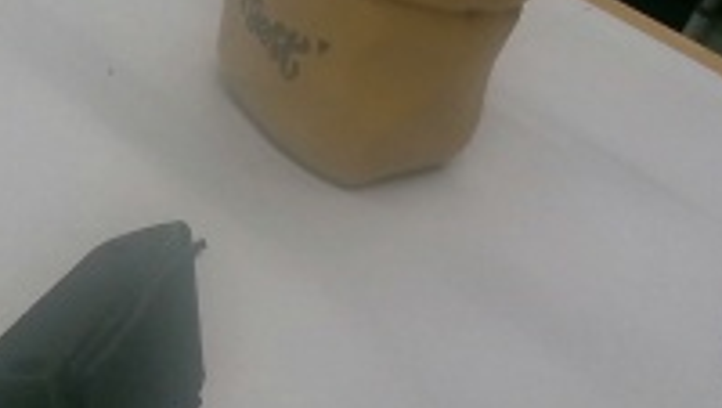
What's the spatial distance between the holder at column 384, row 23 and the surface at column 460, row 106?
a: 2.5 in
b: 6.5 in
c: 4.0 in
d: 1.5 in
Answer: d
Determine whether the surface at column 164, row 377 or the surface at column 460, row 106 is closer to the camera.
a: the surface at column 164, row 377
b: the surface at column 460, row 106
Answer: a
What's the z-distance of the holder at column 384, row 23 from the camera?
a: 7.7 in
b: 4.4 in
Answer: a
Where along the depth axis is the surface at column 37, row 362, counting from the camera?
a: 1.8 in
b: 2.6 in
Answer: b
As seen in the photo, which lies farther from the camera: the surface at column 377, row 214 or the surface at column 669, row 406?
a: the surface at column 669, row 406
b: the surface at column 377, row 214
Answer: b
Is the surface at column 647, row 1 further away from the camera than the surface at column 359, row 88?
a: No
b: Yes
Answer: b
